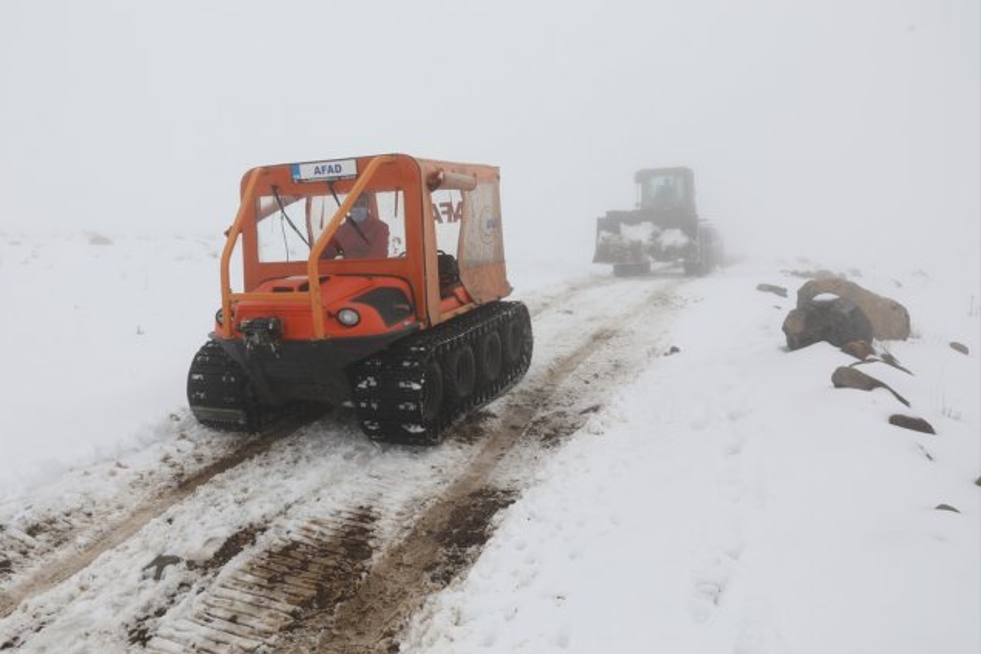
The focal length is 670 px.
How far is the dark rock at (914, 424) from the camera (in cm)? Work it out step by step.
Endpoints: (888, 418), (934, 429)
Actual size: about 37.4 cm
Size in the image = sqrt((934 - 888)^2 + (429 - 418)^2) = 47 px
Distance from the camera = focal length * actual size / size in the image = 670 * 37.4 / 47 = 533.1 cm
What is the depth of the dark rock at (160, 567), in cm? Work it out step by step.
Endpoints: (150, 577), (177, 555)
Actual size: about 22.1 cm
Size in the image = sqrt((177 - 150)^2 + (577 - 555)^2) = 35 px
Distance from the camera = focal length * actual size / size in the image = 670 * 22.1 / 35 = 423.1 cm
